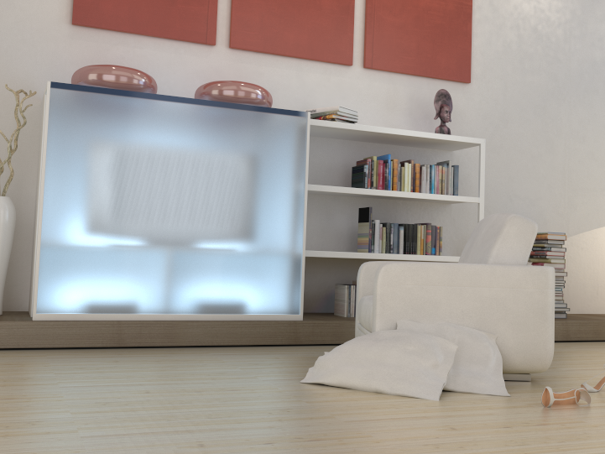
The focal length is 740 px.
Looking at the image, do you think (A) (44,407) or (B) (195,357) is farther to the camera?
(B) (195,357)

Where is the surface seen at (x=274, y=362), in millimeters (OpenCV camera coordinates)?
(-151, 743, 4126)

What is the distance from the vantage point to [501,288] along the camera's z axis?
362cm

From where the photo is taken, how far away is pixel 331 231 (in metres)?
5.77

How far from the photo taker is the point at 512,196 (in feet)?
21.1

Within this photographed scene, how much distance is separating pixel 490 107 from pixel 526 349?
128 inches

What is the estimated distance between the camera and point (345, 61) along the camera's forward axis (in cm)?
582

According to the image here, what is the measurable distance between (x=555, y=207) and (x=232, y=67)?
316cm

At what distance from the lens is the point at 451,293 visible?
142 inches

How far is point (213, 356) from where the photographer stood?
428 centimetres

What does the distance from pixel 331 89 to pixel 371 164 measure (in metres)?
0.75

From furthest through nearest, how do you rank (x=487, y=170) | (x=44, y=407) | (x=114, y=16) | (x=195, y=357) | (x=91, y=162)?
(x=487, y=170), (x=114, y=16), (x=91, y=162), (x=195, y=357), (x=44, y=407)

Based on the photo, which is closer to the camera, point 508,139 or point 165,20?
point 165,20

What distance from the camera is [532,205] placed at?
6.50 m

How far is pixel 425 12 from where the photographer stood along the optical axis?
6098 mm

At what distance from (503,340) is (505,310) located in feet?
0.48

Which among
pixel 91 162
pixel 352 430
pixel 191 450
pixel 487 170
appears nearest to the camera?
pixel 191 450

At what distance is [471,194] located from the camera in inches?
247

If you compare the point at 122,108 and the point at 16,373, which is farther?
the point at 122,108

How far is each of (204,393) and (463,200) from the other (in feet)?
10.4

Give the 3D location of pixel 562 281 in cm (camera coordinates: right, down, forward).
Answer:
(213, 45, 605)

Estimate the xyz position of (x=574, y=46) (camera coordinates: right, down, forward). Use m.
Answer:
(2.50, -1.66, 6.73)

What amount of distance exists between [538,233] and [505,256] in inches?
99.5
